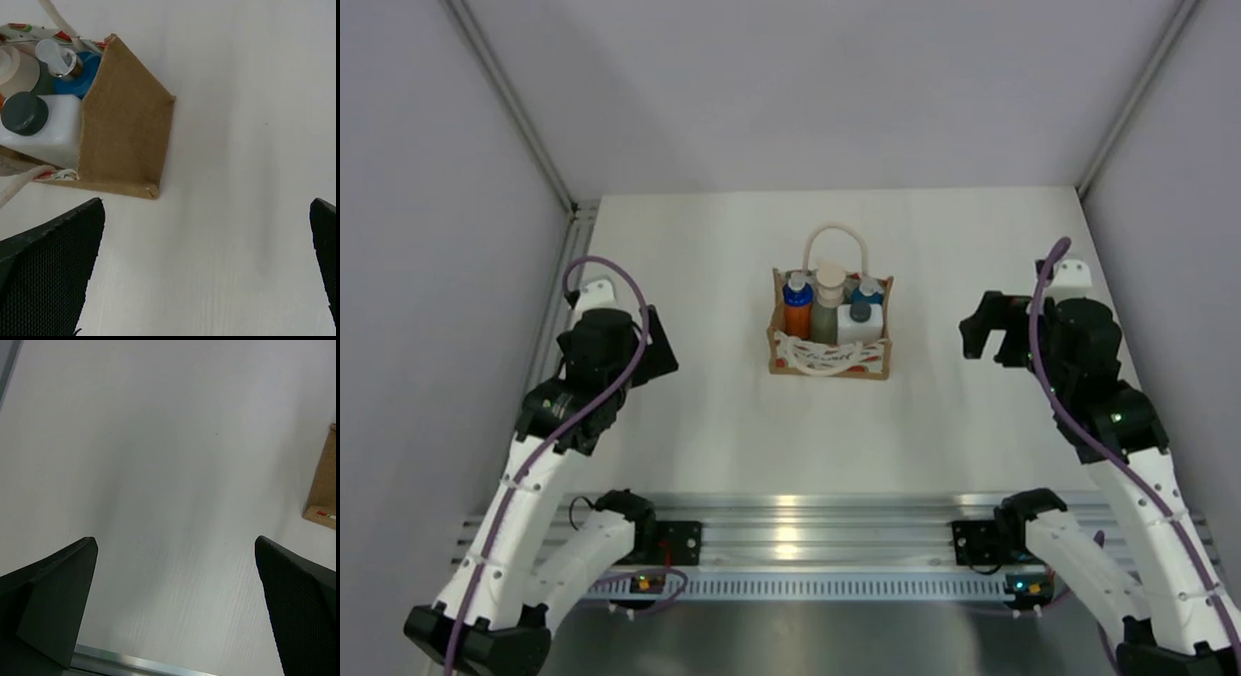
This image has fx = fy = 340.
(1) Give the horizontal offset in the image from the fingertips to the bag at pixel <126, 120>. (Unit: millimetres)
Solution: left by 88 millimetres
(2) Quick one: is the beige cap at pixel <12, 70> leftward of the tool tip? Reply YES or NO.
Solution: YES
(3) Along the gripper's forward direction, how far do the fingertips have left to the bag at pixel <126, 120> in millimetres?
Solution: 177 millimetres
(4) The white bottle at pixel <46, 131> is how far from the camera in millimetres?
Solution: 278 millimetres
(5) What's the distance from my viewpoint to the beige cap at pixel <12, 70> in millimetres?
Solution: 300 millimetres
